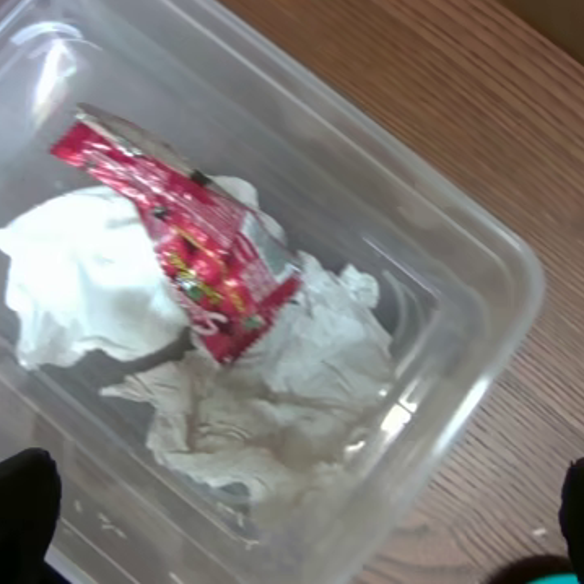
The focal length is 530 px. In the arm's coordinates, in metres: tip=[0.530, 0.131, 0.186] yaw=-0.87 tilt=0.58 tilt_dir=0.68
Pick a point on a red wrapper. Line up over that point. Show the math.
Red wrapper: pixel (230, 265)
Spot straight below the gripper: (304, 403)
Offset right in the image ~ -0.036 m
Offset up in the image ~ 0.064 m
Image right, in the arm's axes = (cos(yaw), sin(yaw)) = (cos(-0.87), sin(-0.87)) = (0.645, -0.764)
Image up, in the arm's axes = (-sin(yaw), cos(yaw)) = (0.764, 0.645)
Move = offset right * image right + offset up * image up = -0.036 * (0.645, -0.764) + 0.064 * (0.764, 0.645) = (0.026, 0.069) m
Target = tip + move = (0.530, 0.131) + (0.026, 0.069) = (0.556, 0.200) m
Distance to move = sqrt(0.026**2 + 0.069**2) = 0.074 m
Already lined up (within 0.02 m)? 0.074 >= 0.02, so no
